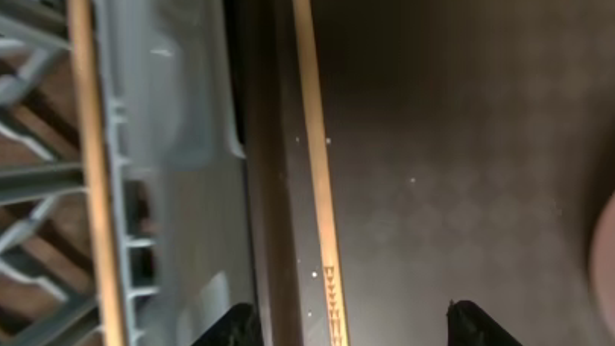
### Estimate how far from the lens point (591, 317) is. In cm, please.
~20.9cm

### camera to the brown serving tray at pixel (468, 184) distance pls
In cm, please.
~20.6cm

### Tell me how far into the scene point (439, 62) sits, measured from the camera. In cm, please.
~20.3cm

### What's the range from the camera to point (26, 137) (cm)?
~19.0cm

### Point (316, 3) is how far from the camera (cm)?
~20.2cm

